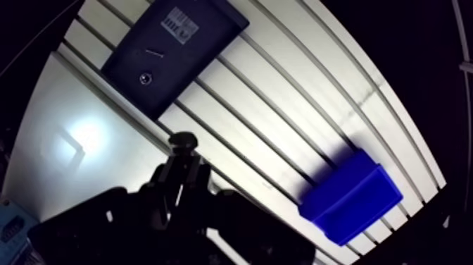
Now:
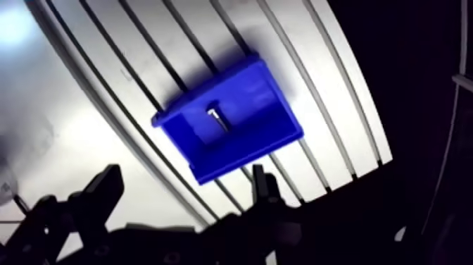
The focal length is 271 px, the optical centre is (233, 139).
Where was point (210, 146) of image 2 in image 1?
[333, 216]
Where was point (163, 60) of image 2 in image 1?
[295, 168]
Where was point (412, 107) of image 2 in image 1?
[431, 105]
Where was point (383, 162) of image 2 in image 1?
[441, 187]
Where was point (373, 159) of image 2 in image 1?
[434, 187]
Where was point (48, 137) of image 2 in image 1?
hidden
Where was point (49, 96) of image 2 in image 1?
hidden
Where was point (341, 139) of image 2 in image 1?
[413, 183]
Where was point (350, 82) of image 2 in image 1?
[416, 146]
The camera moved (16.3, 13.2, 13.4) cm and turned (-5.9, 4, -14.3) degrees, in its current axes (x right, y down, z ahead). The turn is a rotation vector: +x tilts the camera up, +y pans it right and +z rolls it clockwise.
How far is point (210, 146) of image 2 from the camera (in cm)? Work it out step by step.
Same point in image 1: (333, 216)
Lens distortion: too large to triangulate
Depth by eye ≈ 39.9 cm
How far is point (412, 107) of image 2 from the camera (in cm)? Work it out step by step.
Same point in image 1: (431, 105)
Lens distortion: too large to triangulate
Depth by eye ≈ 131.1 cm
